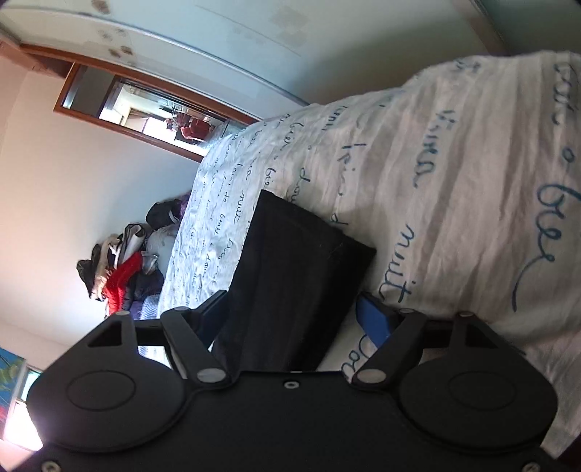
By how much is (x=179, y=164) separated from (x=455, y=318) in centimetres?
271.3

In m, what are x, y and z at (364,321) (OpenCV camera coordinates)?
(0.032, 0.039, 0.117)

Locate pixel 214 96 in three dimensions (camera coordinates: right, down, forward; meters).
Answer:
(-0.439, -0.763, 1.297)

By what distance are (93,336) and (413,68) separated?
59.2 cm

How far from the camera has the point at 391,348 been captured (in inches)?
2.66

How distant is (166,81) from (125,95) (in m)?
2.775

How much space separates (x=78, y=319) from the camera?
2224mm

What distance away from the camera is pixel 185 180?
2.480 meters

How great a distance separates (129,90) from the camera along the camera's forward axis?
3025 mm

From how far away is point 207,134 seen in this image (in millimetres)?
3857

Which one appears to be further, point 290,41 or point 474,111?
point 290,41

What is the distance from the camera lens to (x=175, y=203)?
230.8 cm

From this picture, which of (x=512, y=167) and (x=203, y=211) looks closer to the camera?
(x=512, y=167)

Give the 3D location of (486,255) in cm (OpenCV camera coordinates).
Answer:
(6.8, 0.7, 7.9)

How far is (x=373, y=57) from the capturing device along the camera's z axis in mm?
453

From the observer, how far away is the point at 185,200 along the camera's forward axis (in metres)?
2.294

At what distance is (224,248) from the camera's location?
0.337 m

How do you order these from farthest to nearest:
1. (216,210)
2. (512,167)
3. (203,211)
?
(203,211), (216,210), (512,167)

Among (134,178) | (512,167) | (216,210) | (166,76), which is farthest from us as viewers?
(134,178)

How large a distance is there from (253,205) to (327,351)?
189mm

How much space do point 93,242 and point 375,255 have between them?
2882mm

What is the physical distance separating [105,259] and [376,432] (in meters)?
2.620

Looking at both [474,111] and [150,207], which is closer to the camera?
[474,111]
